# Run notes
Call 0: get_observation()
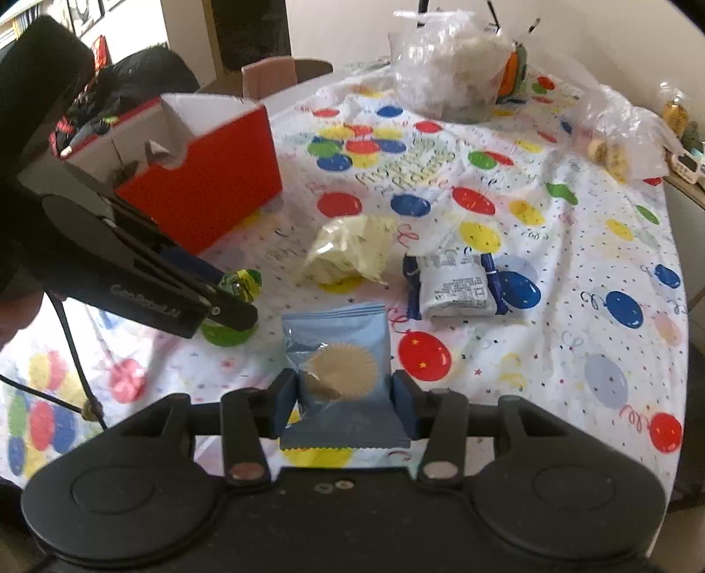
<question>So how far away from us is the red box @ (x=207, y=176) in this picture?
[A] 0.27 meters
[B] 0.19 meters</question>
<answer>[A] 0.27 meters</answer>
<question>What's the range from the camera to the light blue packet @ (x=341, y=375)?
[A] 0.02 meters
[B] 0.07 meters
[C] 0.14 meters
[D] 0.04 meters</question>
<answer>[C] 0.14 meters</answer>
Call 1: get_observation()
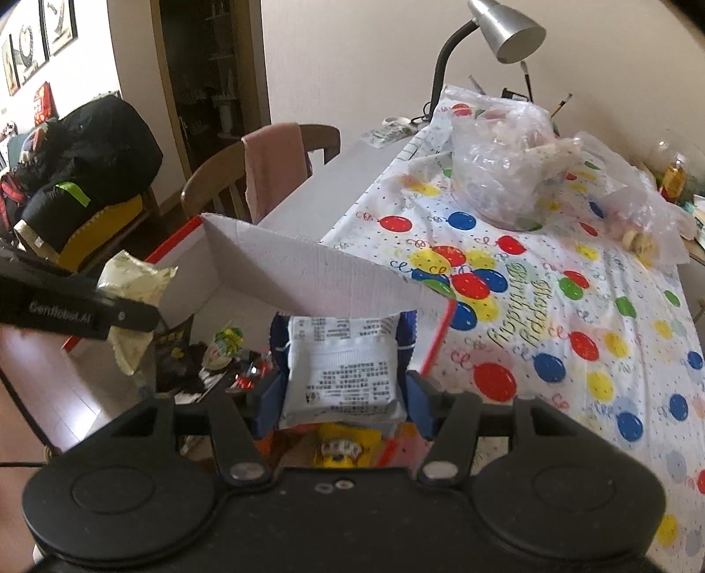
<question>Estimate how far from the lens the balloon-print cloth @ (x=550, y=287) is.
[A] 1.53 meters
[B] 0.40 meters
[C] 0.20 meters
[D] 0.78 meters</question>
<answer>[B] 0.40 meters</answer>
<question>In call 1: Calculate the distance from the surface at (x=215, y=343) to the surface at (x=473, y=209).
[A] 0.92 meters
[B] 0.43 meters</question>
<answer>[B] 0.43 meters</answer>
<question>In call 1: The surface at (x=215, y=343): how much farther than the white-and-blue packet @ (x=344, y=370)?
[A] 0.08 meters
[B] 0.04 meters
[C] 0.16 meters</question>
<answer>[C] 0.16 meters</answer>
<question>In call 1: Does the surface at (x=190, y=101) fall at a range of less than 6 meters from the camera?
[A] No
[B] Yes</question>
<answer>[B] Yes</answer>
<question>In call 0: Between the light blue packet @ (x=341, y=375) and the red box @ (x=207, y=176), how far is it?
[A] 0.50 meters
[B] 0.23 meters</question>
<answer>[B] 0.23 meters</answer>
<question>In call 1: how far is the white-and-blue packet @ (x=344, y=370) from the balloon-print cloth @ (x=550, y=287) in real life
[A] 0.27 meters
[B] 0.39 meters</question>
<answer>[B] 0.39 meters</answer>
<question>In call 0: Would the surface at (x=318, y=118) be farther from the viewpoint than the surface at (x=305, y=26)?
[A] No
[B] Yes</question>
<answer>[A] No</answer>
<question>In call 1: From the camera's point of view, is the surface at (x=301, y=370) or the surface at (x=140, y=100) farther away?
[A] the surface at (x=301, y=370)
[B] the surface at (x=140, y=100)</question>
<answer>[B] the surface at (x=140, y=100)</answer>
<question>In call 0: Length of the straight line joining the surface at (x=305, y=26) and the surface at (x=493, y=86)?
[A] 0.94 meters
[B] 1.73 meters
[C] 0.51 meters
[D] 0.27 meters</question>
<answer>[A] 0.94 meters</answer>
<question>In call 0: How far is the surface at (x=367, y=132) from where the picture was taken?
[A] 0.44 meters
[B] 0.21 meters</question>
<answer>[A] 0.44 meters</answer>
